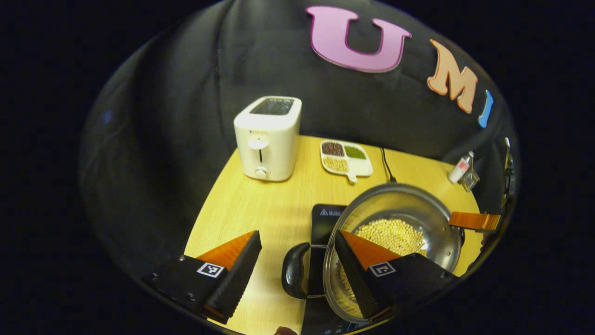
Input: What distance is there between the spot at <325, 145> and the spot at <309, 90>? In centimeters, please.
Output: 19.2 cm
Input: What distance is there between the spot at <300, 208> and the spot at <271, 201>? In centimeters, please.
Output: 5.9 cm
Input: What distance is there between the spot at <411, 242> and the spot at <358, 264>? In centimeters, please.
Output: 18.1 cm
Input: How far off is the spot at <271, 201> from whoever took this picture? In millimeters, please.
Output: 283 mm
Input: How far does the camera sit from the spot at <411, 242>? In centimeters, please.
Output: 16.6 cm
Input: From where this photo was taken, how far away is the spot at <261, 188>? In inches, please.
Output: 11.9 in
